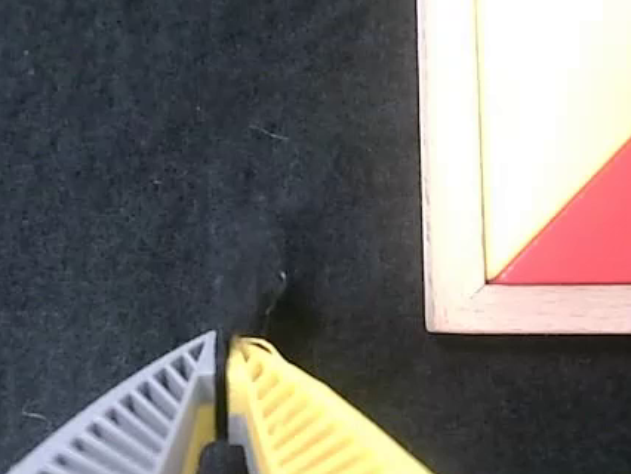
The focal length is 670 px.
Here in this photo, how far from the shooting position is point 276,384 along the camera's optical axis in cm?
11.6

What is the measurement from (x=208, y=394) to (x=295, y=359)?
2.5cm

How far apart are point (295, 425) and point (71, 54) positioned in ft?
0.314

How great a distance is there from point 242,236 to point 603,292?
0.240 feet

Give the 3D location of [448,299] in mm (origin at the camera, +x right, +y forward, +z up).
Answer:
(27, 139, -13)

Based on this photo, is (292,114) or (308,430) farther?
(292,114)

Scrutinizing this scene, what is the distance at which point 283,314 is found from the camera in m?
0.140

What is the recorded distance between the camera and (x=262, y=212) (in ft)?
0.467

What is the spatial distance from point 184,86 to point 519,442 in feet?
0.331

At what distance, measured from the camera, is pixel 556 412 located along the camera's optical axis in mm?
138

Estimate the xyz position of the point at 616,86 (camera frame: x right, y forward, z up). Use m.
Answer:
(0.061, 0.144, 0.030)

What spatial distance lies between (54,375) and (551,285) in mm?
104

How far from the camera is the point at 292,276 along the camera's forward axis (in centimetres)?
14.1

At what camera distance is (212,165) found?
0.471ft

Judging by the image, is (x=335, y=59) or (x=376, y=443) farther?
(x=335, y=59)

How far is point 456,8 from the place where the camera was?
0.146 meters

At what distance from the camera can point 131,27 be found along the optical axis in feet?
0.483

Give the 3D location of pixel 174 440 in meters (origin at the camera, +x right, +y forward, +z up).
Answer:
(-0.021, 0.099, -0.031)

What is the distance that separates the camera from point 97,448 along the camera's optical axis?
94 millimetres

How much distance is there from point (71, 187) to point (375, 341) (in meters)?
0.073

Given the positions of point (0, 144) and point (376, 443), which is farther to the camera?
point (0, 144)
